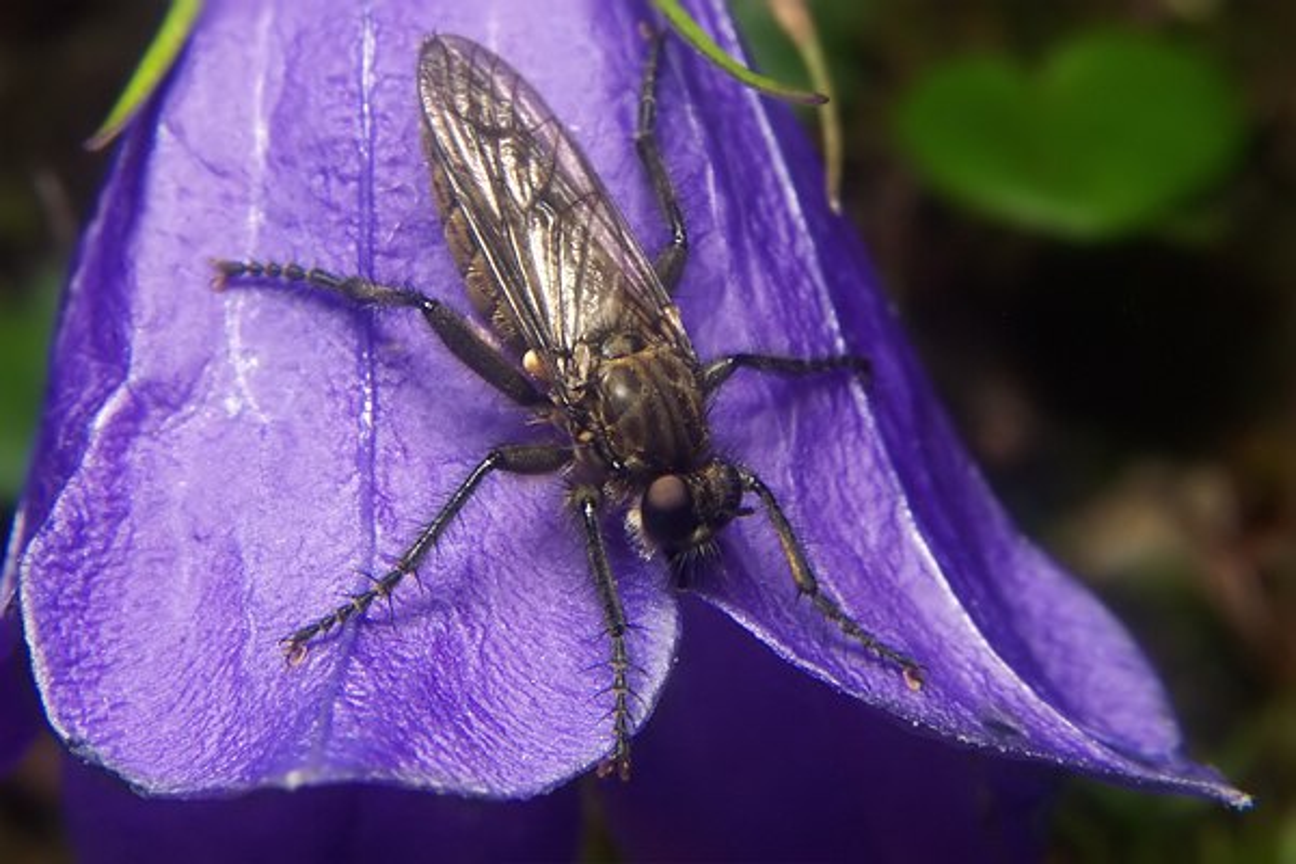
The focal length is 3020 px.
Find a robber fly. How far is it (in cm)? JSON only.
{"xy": [571, 342], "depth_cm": 7.3}
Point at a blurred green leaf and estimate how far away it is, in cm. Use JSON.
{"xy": [1074, 135], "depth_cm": 10.5}
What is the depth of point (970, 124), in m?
0.103
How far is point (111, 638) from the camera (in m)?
0.066
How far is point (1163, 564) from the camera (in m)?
0.110
